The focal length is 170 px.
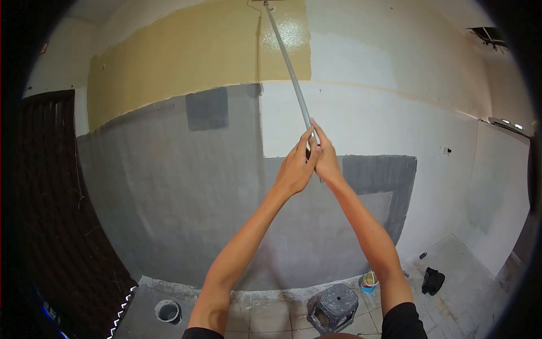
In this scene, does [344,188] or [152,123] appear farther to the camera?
[152,123]

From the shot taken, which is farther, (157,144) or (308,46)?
(157,144)

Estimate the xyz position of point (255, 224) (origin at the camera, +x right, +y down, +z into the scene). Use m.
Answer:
(-0.042, 0.105, 0.357)

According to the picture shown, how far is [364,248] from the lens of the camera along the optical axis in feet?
1.110

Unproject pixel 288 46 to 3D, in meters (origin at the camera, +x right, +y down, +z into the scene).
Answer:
(0.081, -0.800, 0.860)

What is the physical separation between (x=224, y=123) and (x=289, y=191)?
808 mm

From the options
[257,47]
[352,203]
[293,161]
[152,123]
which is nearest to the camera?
[352,203]

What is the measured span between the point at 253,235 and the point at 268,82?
3.012 feet

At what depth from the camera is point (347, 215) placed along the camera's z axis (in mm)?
365

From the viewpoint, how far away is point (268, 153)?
1.112 meters

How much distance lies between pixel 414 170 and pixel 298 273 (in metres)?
1.455

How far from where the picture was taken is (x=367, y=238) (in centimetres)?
32.5

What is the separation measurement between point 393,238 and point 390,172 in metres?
0.753

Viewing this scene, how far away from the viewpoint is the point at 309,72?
3.015 feet

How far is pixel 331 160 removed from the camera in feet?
1.262

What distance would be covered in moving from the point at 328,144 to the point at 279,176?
0.140 meters

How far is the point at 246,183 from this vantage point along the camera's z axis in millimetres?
1159

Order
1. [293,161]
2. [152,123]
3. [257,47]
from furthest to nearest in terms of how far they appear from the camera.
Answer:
1. [152,123]
2. [257,47]
3. [293,161]

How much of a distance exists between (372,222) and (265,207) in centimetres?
24.1

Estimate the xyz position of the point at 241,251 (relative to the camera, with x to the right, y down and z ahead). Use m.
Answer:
(-0.070, 0.156, 0.327)

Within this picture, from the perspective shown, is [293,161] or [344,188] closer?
[344,188]

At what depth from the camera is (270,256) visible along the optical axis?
1.400 metres

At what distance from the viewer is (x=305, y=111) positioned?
0.449 m
